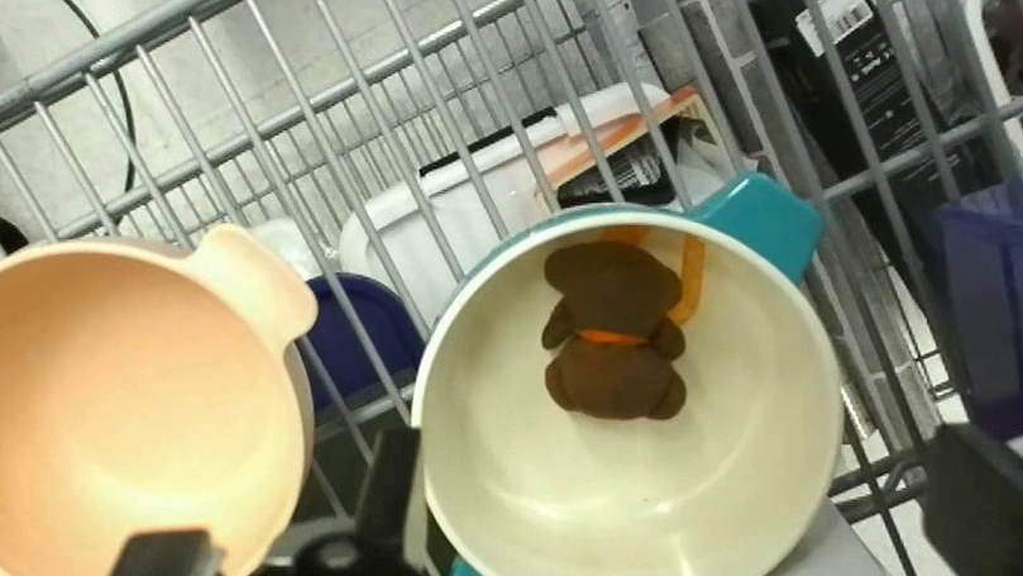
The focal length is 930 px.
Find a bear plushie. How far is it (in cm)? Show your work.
Pixel: (613, 380)
Edge pixels: (610, 241), (615, 419)
Size in the image = sqrt((615 - 610)^2 + (419 - 241)^2) = 178 px
Real size: about 5.8 cm
Distance from the camera = focal length * real size / size in the image = 930 * 5.8 / 178 = 30.3 cm
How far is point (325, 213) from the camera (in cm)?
97.2
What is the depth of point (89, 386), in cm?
31.0
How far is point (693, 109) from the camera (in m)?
0.640
